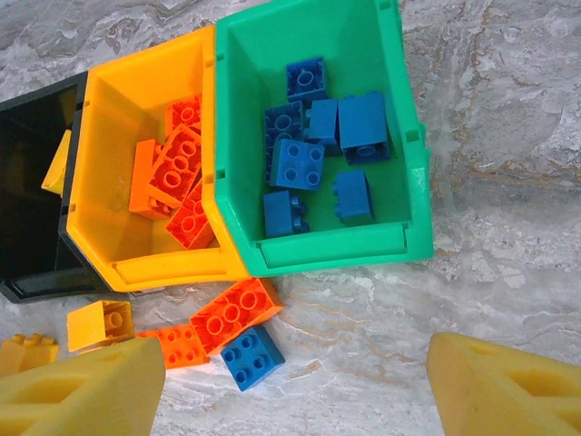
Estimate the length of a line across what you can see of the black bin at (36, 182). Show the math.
Real size ≈ 18.2 cm
Edges: (29, 93), (61, 296)
Apparent size = sqrt((61 - 29)^2 + (296 - 93)^2) = 206 px
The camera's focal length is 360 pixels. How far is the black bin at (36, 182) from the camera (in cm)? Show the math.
Depth = focal length * real size / apparent size = 360 * 18.2 / 206 = 31.8 cm
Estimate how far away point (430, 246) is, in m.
0.207
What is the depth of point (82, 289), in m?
0.295
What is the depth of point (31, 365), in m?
0.312
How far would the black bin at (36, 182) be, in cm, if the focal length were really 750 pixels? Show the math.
Depth = focal length * real size / apparent size = 750 * 18.2 / 206 = 66.3 cm
